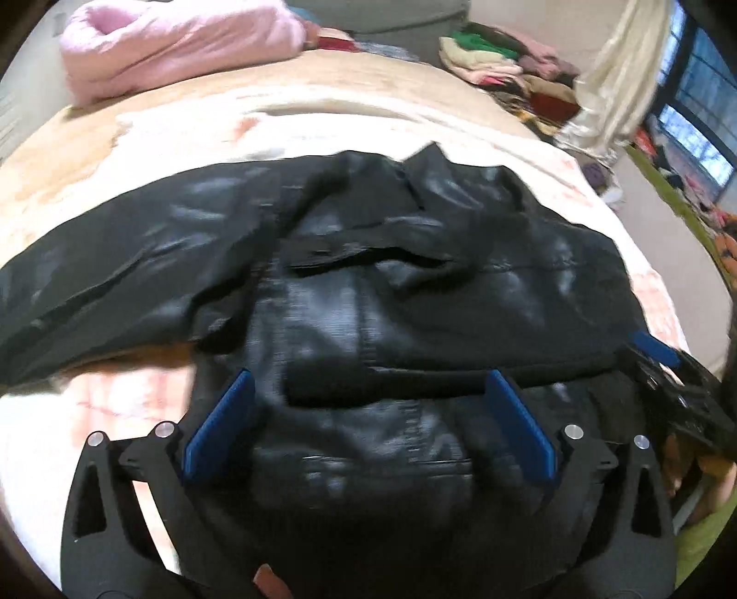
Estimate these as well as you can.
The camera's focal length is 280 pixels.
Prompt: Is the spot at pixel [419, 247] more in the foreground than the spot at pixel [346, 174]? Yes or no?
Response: yes

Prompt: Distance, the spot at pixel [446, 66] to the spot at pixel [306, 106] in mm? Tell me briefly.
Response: It's about 1639 millimetres.

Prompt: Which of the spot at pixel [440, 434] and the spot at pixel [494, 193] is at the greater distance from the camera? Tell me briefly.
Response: The spot at pixel [494, 193] is further.

